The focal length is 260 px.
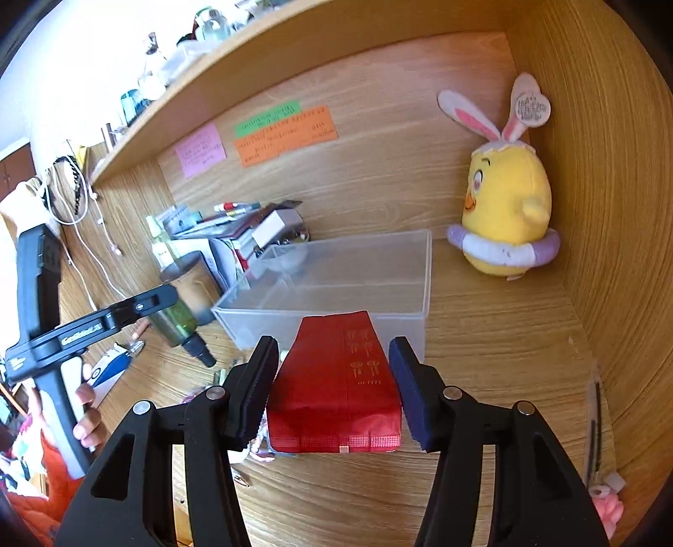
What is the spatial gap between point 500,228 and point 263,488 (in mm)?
360

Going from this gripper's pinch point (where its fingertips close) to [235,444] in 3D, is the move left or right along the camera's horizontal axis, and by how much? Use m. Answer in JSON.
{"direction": "left", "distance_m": 0.030}

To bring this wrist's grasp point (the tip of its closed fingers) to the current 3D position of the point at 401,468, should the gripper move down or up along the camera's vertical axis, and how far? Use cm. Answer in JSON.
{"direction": "down", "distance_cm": 11.7}

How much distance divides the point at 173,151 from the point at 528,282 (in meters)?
0.754

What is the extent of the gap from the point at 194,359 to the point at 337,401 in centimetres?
35.7

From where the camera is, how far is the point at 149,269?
518mm

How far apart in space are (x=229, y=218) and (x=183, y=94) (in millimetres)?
248

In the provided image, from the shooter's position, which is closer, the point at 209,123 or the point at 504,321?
the point at 504,321

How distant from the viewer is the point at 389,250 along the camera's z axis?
1.171 feet

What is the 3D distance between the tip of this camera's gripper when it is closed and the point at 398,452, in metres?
0.132

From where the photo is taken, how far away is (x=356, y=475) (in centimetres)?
17.1

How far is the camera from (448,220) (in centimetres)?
41.5

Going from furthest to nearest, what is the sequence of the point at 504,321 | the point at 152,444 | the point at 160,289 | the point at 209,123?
the point at 209,123 > the point at 504,321 > the point at 160,289 > the point at 152,444

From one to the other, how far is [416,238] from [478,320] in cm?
13.5

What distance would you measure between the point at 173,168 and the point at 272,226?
35.1 centimetres

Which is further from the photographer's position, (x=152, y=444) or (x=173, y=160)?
(x=173, y=160)

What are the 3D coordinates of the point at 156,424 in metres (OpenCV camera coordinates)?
(-0.058, 0.047, 0.061)

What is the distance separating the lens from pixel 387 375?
11.1 centimetres

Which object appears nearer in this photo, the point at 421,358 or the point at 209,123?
the point at 421,358

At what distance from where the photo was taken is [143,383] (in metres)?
0.339

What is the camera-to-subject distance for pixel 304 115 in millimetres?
381

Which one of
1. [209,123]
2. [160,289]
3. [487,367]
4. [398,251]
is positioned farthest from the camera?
[209,123]

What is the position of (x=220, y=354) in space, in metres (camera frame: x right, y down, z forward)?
(-0.167, 0.113, 0.355)

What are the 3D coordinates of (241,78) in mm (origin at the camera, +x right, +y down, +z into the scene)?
(-122, -270, 256)

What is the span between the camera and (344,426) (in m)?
0.090

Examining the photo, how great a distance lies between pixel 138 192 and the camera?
0.477m

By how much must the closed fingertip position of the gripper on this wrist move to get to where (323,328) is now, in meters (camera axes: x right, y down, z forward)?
(-0.006, -0.005, 0.040)
